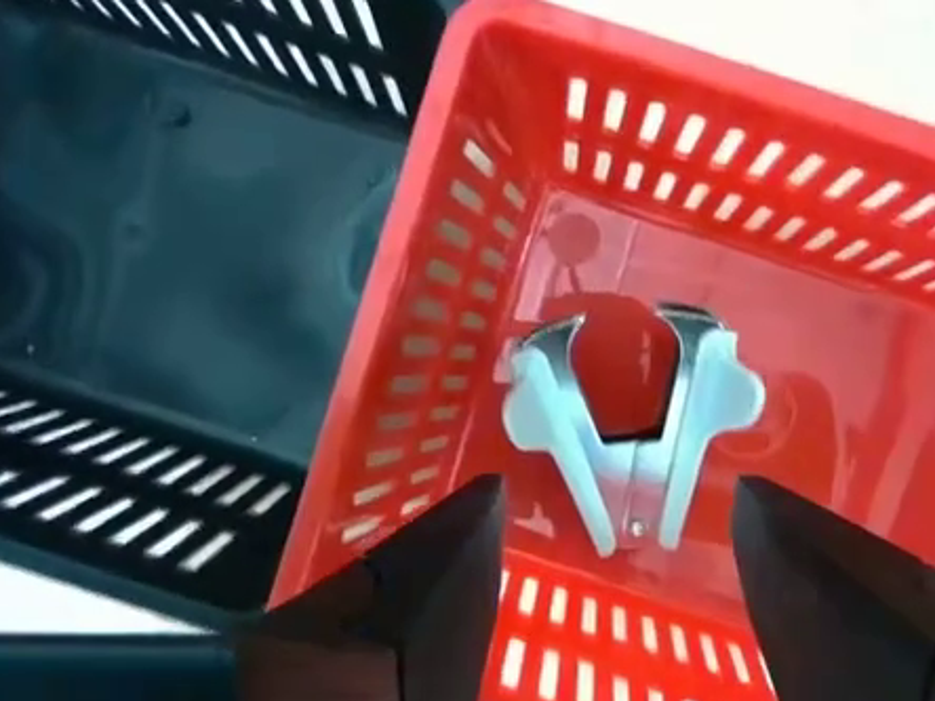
Move the jaws to point at the black basket at (x=133, y=190): how far each way?
Options: 109 millimeters to the left / 44 millimeters up | 109 millimeters to the right / 44 millimeters up | 109 millimeters to the left / 44 millimeters down | 109 millimeters to the right / 44 millimeters down
Answer: 109 millimeters to the left / 44 millimeters up
Does the TCP fall short of the black basket at (x=133, y=190) after 120 millimeters along its heading?
Options: No | Yes
Answer: No
